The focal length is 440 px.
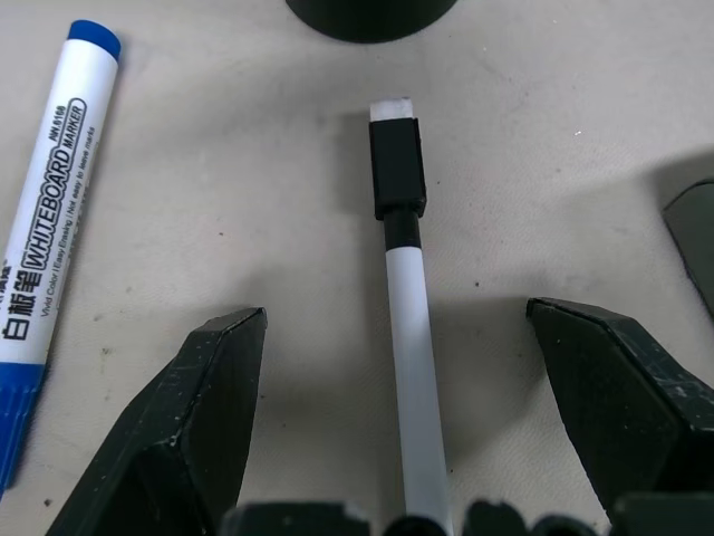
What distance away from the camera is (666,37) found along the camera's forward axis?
12.4cm

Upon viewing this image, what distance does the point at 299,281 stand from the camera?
11.2 centimetres

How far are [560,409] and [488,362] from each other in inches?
0.82

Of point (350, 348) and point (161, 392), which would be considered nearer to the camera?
point (161, 392)

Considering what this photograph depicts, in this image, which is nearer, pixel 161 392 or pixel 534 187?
pixel 161 392

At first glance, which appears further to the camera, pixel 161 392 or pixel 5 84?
pixel 5 84

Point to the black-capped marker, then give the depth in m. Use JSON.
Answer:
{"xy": [408, 370], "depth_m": 0.092}

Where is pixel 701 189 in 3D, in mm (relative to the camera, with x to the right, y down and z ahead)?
(79, -19, 99)

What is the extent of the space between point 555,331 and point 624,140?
0.211 ft

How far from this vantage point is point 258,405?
0.104 meters

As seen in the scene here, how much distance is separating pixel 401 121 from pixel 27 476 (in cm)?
12.7

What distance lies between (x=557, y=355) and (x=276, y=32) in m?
0.120

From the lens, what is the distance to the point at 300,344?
10.8 cm

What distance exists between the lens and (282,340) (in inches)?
4.28

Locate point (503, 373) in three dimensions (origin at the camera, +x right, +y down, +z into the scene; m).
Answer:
(0.034, 0.023, 0.102)

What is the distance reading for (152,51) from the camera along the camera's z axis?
0.136m

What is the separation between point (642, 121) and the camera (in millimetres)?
118

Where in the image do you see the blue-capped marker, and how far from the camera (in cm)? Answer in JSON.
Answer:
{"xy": [45, 245], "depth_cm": 11.3}

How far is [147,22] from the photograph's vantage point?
5.45 inches
